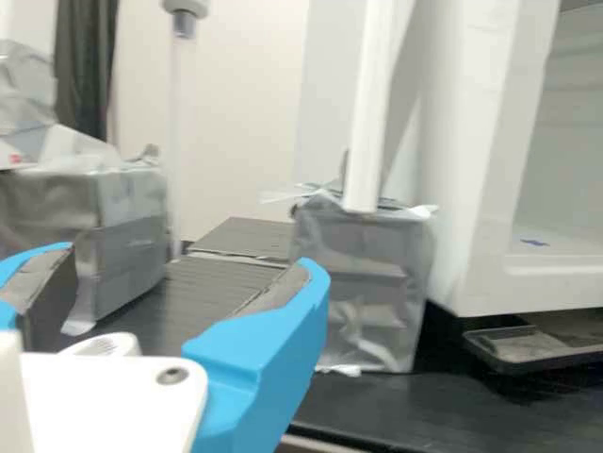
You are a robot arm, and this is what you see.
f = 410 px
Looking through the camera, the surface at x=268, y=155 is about 112.9cm away.
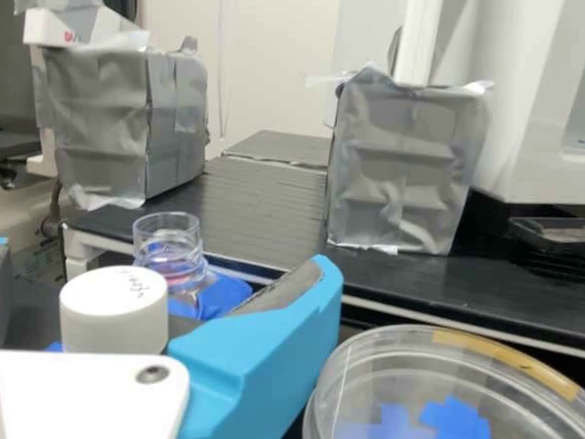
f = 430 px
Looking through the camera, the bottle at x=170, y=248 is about 21.9cm away.
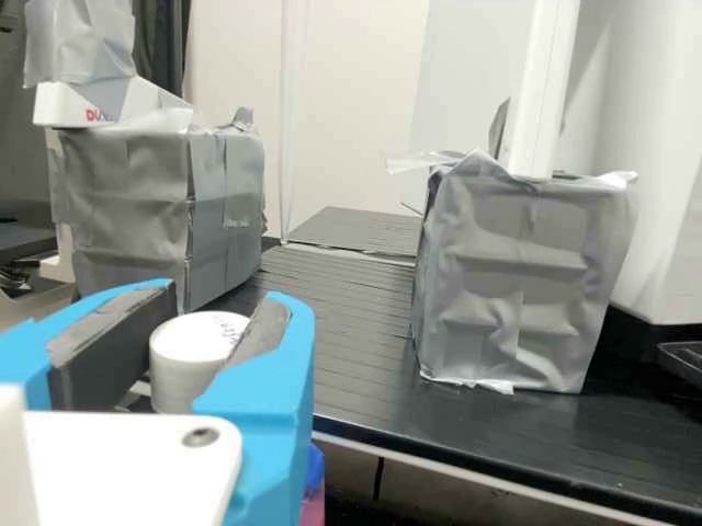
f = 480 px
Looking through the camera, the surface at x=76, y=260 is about 30.9cm away.
